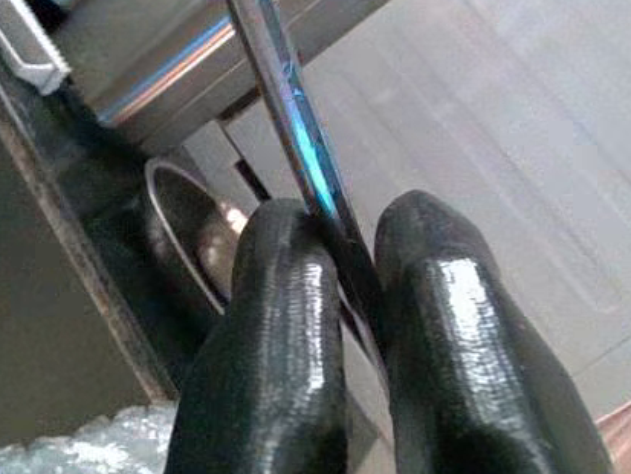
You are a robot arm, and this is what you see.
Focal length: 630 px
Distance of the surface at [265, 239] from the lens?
Around 0.083m.

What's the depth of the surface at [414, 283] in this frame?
Around 0.071m.

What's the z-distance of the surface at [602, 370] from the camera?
Around 0.625m.

